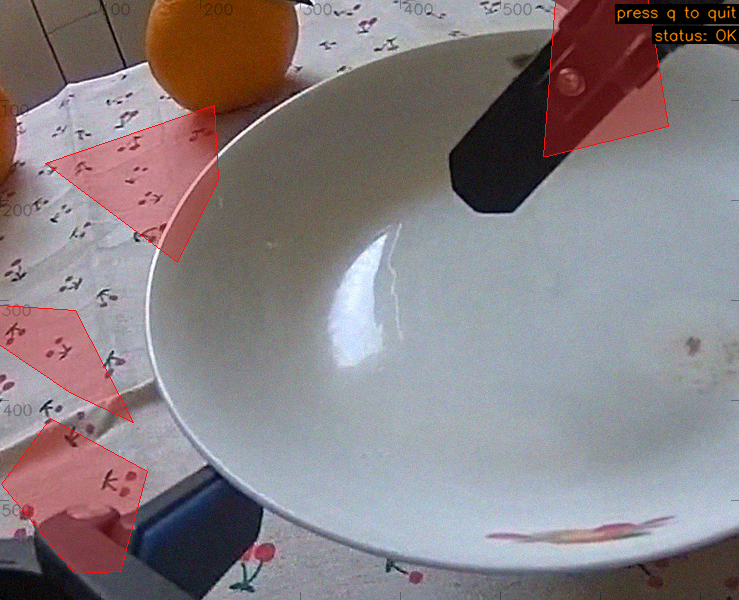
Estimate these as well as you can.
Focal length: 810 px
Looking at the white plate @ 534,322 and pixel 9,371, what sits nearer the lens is the white plate @ 534,322.
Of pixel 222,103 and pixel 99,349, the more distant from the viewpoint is pixel 222,103.
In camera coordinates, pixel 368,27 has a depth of 46.4cm.
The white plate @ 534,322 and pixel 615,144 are 6.8cm apart.
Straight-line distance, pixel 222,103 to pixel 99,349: 16.2cm.
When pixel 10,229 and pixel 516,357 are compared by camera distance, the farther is pixel 10,229.
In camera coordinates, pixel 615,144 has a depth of 21.8cm.
